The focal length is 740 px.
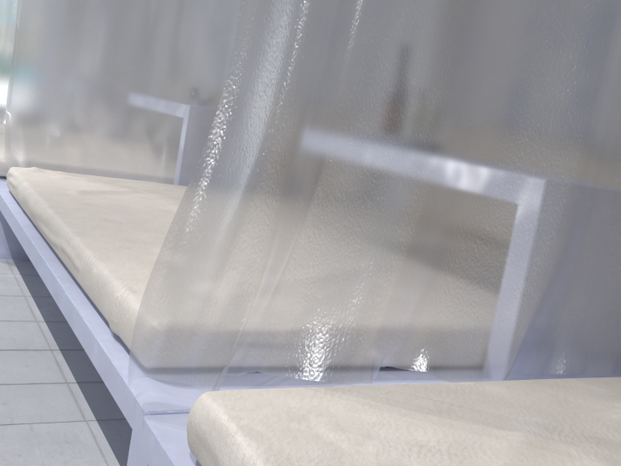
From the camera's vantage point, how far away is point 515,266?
1439 mm

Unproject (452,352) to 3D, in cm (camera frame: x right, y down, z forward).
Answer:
(27, 23, 143)

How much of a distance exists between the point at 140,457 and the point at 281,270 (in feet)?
1.18

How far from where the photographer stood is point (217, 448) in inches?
36.4

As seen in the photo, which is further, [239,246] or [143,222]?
[143,222]

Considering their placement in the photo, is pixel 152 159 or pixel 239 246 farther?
pixel 152 159

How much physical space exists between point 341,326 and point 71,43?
2291 millimetres

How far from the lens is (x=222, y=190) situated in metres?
1.16

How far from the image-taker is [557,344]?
160cm

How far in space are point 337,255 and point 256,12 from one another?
0.42 meters

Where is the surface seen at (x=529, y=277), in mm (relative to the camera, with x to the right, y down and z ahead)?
(425, 86, 1437)

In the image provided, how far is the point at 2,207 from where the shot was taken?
9.01ft

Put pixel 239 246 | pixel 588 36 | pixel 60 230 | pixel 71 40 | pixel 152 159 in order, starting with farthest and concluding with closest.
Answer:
pixel 152 159
pixel 71 40
pixel 60 230
pixel 588 36
pixel 239 246

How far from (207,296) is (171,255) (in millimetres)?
88

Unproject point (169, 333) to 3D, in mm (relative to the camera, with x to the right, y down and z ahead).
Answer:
(-224, 159, 1178)

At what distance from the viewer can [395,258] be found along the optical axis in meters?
1.27

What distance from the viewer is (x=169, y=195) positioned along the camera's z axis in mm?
2824

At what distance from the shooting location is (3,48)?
16.2 feet

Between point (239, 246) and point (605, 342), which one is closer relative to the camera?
point (239, 246)

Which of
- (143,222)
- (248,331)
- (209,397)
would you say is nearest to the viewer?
(209,397)

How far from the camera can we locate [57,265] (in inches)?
75.6

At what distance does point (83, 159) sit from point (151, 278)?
7.25 ft

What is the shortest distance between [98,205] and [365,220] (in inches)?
52.7
